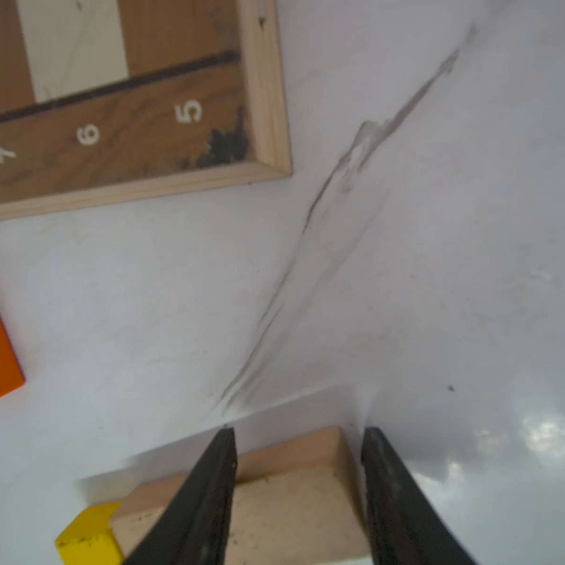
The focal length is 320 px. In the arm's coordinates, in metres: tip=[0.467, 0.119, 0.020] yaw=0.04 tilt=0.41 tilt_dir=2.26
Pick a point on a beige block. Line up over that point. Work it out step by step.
Beige block: at (286, 509)
Going straight down, the gripper lands at: (298, 451)
Gap right in the picture: about -0.001 m
Gap up in the picture: about -0.010 m
Picture right, in the arm's axes = (cos(yaw), sin(yaw)) = (cos(0.04), sin(0.04)) = (0.999, 0.040)
Picture up, in the arm's axes = (-sin(yaw), cos(yaw)) = (-0.040, 0.999)
Move = gap right * picture right + gap up * picture up = -0.001 * (0.999, 0.040) + (-0.010) * (-0.040, 0.999) = (-0.001, -0.010) m
Goal = tip + move = (0.467, 0.119) + (-0.001, -0.010) = (0.466, 0.109) m
Distance to move = sqrt((-0.001)^2 + (-0.010)^2) = 0.010 m
Lined up before the move (within 0.02 m)? 0.010 < 0.02, so yes
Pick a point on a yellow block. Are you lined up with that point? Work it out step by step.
Yellow block: at (90, 538)
Going straight down, the gripper lands at: (298, 451)
Gap right in the picture: about -0.074 m
Gap up in the picture: about -0.040 m
Picture right, in the arm's axes = (cos(yaw), sin(yaw)) = (cos(0.04), sin(0.04)) = (0.999, 0.040)
Picture up, in the arm's axes = (-sin(yaw), cos(yaw)) = (-0.040, 0.999)
Move = gap right * picture right + gap up * picture up = -0.074 * (0.999, 0.040) + (-0.040) * (-0.040, 0.999) = (-0.072, -0.043) m
Goal = tip + move = (0.467, 0.119) + (-0.072, -0.043) = (0.395, 0.076) m
Distance to move = sqrt((-0.072)^2 + (-0.043)^2) = 0.084 m
Lined up (within 0.02 m)? 0.084 >= 0.02, so no
